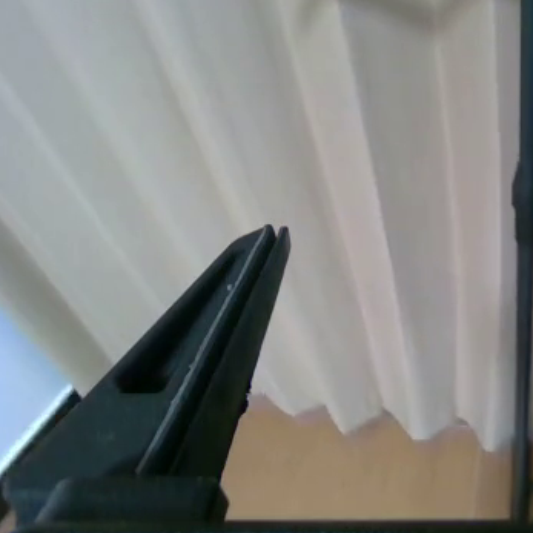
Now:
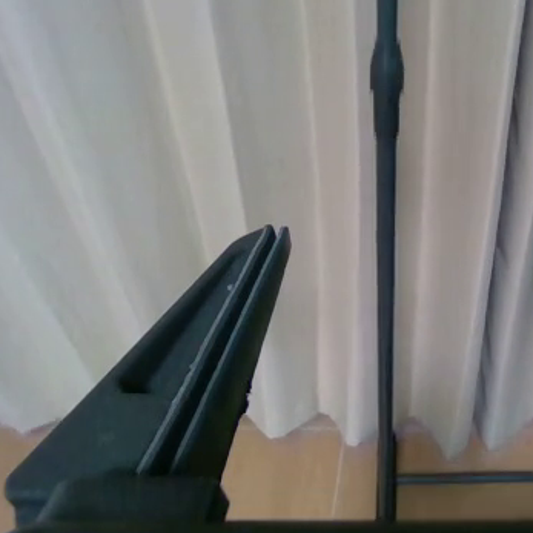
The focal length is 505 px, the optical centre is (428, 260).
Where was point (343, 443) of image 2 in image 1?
[480, 448]
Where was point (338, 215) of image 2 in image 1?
[480, 265]
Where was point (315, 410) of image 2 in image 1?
[454, 417]
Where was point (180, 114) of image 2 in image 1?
[338, 180]
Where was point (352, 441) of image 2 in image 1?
[489, 448]
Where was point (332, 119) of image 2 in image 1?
[475, 186]
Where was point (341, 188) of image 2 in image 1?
[483, 243]
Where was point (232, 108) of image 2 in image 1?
[383, 182]
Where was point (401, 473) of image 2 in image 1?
out of view
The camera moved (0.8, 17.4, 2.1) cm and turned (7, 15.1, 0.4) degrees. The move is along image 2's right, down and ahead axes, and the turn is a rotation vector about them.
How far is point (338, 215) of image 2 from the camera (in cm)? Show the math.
Same point in image 1: (480, 265)
Lens distortion: small
Without the rotation = (480, 265) rotated by (-7, -15.1, -0.4) degrees = (346, 328)
Parallax in y = 328 - 215 = 113 px
Pixels from centre = 328 - 260 = 68 px
Depth = (focal length * move down - pixels from centre * move ahead) / parallax = (505 * 17.4 - 68 * 2.1) / 113 = (8787 - 142.8) / 113 = 8644.2 / 113 = 76.5 cm
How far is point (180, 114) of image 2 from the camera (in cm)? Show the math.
Same point in image 1: (338, 180)
Lens distortion: small
Without the rotation = (338, 180) rotated by (-7, -15.1, -0.4) degrees = (192, 240)
Parallax in y = 240 - 114 = 126 px
Pixels from centre = 240 - 260 = -20 px
Depth = (focal length * move down - pixels from centre * move ahead) / parallax = (505 * 17.4 - (-20) * 2.1) / 126 = (8787 - (-42)) / 126 = 8829 / 126 = 70.1 cm
